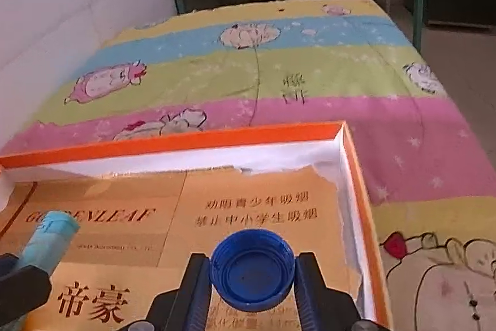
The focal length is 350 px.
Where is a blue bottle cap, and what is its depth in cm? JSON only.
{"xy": [253, 264], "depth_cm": 12.3}
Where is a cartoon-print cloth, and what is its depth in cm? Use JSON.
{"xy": [460, 262], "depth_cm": 16.6}
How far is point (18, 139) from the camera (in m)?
0.349
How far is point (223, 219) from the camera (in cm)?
21.1
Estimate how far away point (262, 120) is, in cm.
29.4
